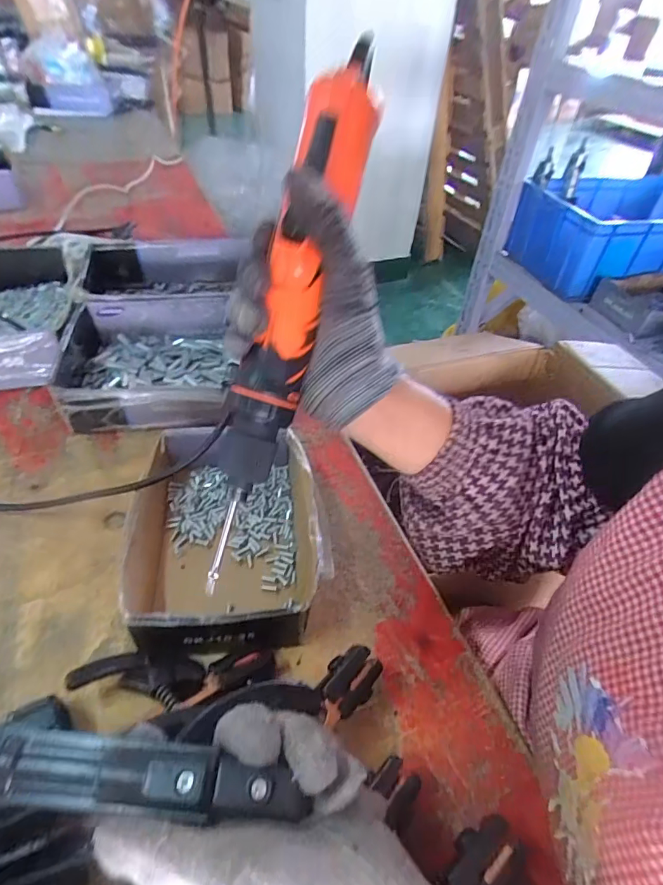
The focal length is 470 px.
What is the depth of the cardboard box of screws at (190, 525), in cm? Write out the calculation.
Opposite edges: (204, 428), (204, 652)
Actual size ≈ 19.1 cm
Size in pixels = 652 − 428 = 224 px
Distance from the camera = focal length × actual size ÷ size in pixels = 470 × 19.1 ÷ 224 = 40.1 cm
